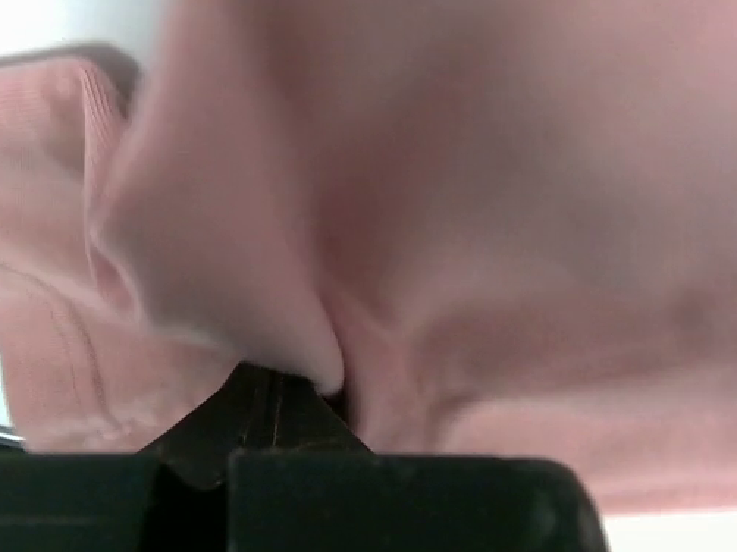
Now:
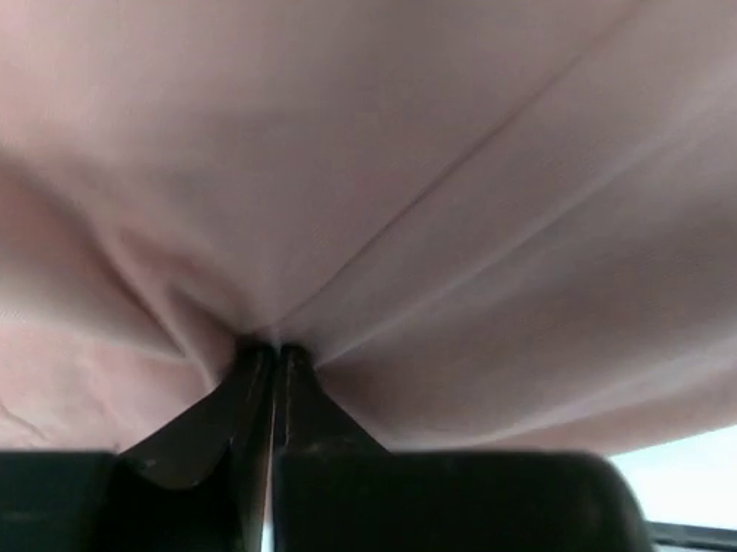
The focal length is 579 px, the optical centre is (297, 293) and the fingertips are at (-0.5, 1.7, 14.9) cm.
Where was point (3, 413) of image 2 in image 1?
[102, 410]
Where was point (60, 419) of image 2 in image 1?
[155, 417]
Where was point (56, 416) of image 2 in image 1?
[153, 415]
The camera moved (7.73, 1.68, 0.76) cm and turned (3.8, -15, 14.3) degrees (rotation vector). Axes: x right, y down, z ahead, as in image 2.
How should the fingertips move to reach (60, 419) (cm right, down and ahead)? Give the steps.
In image 1: (155, 417)
Lens distortion: small
Corrected for the turn = (155, 417) rotated by (-3.8, 15, -14.3) degrees = (346, 467)
Disparity in x = 346 - 60 = 286 px
Pixels from centre = 346 - 297 = 49 px
Depth = (focal length × move right - pixels from centre × move ahead) / disparity = (579 × 7.73 - 49 × 0.76) / 286 = (4475.67 - 37.24) / 286 = 4438.43 / 286 = 15.5 cm
Right of the camera = (x - centre x) × depth / focal length = (60 - 297) × 15.5 / 579 = -6.3 cm
Down from the camera = (y - centre y) × depth / focal length = (419 - 293) × 15.5 / 579 = 3.4 cm
Offset = (right, down, depth) - fingertips = (-6.3, 3.4, 15.5) - (-0.5, 1.7, 14.9) = (-5.8, 1.7, 0.6) cm
Would the fingertips close on that exact spot? no
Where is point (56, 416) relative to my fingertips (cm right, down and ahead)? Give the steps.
In image 1: (153, 415)
Lens distortion: small
Corrected for the turn = (153, 415) rotated by (-3.8, 15, -14.3) degrees = (344, 465)
Disparity in x = 344 - 56 = 288 px
Pixels from centre = 344 - 297 = 47 px
Depth = (focal length × move right - pixels from centre × move ahead) / disparity = (579 × 7.73 - 47 × 0.76) / 288 = (4475.67 - 35.72) / 288 = 4439.95 / 288 = 15.4 cm
Right of the camera = (x - centre x) × depth / focal length = (56 - 297) × 15.4 / 579 = -6.4 cm
Down from the camera = (y - centre y) × depth / focal length = (416 - 293) × 15.4 / 579 = 3.3 cm
Offset = (right, down, depth) - fingertips = (-6.4, 3.3, 15.4) - (-0.5, 1.7, 14.9) = (-5.9, 1.6, 0.5) cm
Would the fingertips close on that exact spot? no
